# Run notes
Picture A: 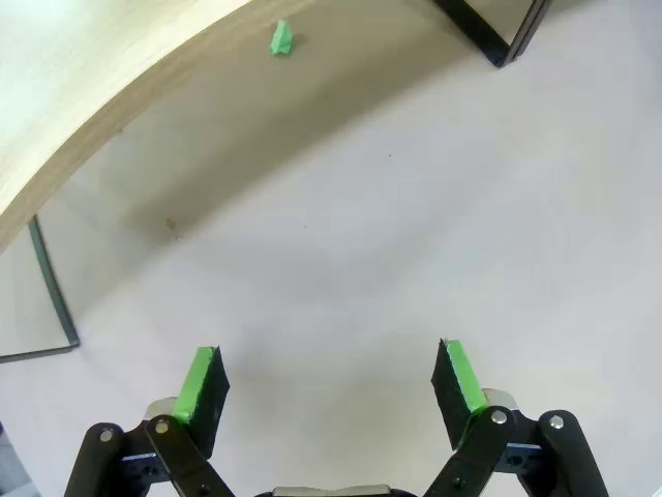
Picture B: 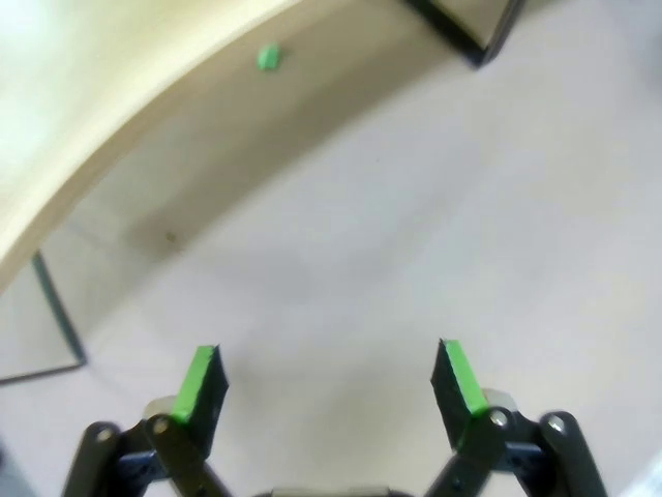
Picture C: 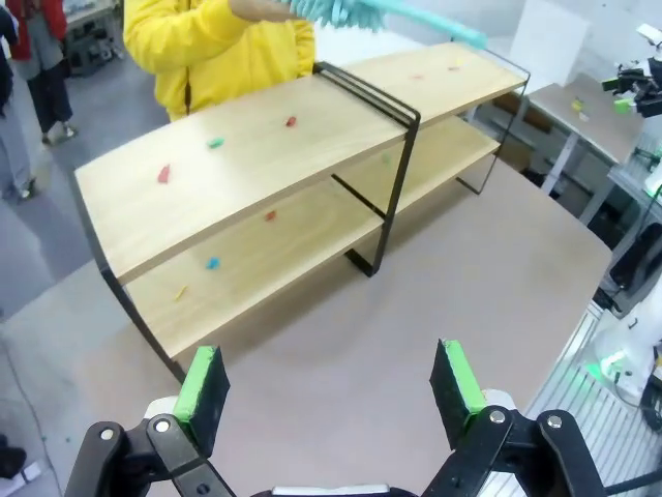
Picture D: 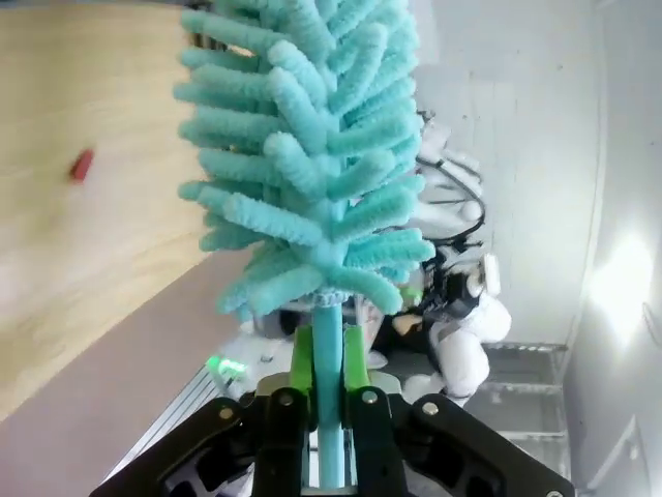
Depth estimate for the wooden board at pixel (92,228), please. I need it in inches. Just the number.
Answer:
6.6
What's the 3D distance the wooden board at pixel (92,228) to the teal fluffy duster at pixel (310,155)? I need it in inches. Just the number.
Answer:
5.8
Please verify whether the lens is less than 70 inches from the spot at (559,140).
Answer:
no
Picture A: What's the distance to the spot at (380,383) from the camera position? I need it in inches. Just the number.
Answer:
9.1
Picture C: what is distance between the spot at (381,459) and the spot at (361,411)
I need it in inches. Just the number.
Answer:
3.4
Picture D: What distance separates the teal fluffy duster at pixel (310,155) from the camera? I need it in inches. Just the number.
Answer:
3.5
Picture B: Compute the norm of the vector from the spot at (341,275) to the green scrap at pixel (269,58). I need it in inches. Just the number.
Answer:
7.2
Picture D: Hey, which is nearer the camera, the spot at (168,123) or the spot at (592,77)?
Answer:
spot at (168,123)
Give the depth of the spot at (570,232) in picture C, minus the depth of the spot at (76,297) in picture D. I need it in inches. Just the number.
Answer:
29.0
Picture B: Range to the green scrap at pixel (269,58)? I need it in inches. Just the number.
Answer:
10.5
